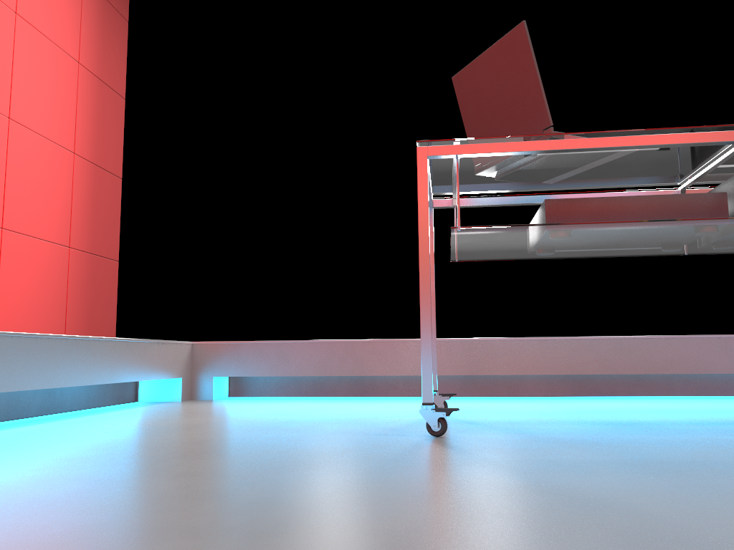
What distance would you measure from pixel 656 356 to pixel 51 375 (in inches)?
85.9

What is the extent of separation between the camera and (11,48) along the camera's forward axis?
286 centimetres

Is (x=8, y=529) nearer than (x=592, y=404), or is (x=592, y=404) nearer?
(x=8, y=529)

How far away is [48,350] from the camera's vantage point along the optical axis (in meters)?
1.79

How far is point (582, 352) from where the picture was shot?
101 inches

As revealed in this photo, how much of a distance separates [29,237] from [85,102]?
90 cm

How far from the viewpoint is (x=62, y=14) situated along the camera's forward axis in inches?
128

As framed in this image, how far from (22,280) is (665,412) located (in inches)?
106

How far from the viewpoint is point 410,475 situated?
972 mm

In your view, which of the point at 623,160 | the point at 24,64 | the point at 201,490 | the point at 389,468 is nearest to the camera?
the point at 201,490

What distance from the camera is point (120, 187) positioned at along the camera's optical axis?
3.79 m

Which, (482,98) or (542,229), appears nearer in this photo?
(542,229)

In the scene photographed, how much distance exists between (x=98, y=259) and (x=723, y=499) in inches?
133

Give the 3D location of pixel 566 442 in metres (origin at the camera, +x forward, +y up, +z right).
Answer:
(1.32, -0.35, 0.41)

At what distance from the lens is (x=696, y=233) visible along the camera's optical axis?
157 cm

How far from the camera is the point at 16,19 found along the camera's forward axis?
2.90 metres

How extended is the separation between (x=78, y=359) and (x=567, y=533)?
5.51ft

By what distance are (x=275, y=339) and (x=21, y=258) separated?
133cm

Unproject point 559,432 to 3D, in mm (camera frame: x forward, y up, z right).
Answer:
(1493, -370, 452)

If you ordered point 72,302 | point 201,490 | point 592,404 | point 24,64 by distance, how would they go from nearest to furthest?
point 201,490
point 592,404
point 24,64
point 72,302

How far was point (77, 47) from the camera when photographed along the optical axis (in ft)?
11.1

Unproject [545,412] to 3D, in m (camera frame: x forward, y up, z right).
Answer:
(2.02, -0.44, 0.57)

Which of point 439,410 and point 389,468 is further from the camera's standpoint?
point 439,410
